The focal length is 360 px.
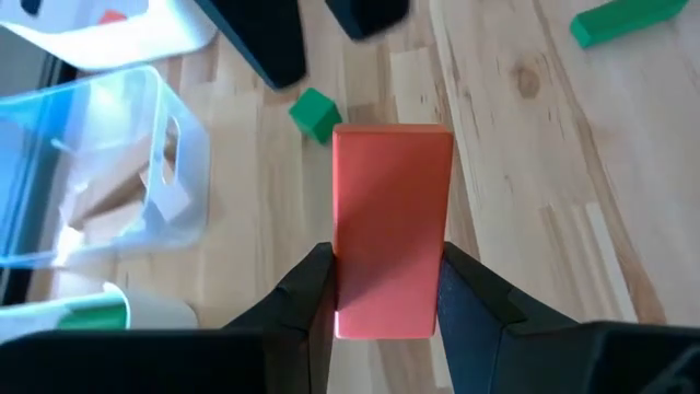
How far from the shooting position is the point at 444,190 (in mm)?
92

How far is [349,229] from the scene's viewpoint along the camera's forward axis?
0.10 m

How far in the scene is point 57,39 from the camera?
0.36 m

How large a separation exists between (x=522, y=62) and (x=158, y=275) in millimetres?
364

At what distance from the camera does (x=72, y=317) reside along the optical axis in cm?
27.7

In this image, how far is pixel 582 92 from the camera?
280mm

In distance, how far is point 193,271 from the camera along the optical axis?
0.989 feet

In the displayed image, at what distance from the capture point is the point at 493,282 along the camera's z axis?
7.9cm

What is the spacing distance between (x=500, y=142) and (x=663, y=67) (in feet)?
0.45

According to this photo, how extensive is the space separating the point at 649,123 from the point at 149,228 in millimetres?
373

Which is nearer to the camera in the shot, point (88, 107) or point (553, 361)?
point (553, 361)

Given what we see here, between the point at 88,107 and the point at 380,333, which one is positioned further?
the point at 88,107

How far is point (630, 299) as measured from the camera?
0.23m

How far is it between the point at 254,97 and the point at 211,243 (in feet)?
0.48

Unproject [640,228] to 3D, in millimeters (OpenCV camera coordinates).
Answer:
(198, 19, 240)

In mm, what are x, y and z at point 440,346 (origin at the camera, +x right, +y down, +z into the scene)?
(61, 100, 243)

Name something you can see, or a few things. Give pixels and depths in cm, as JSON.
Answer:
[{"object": "red bar", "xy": [391, 219], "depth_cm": 9.4}]

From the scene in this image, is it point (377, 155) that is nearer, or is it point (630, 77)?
point (377, 155)
